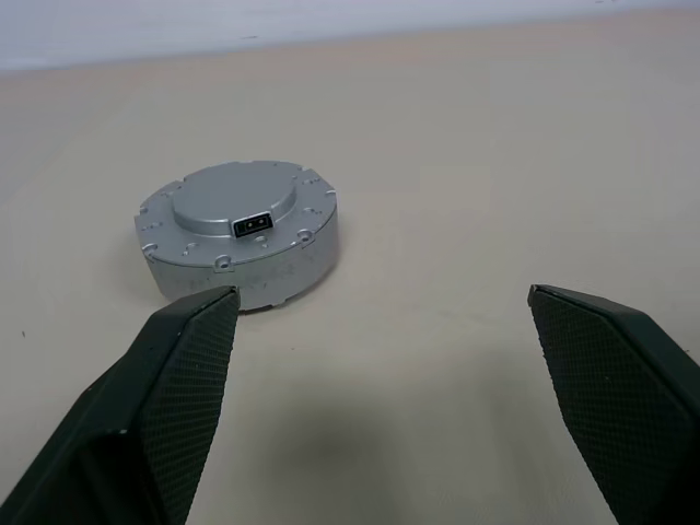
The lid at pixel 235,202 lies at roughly 18.1 cm from the camera.
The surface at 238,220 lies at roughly 17.1 cm from the camera.
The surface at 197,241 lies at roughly 17.7 cm from the camera.
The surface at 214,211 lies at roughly 17.6 cm from the camera.
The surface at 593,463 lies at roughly 7.6 cm from the camera.
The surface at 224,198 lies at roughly 18.4 cm from the camera.
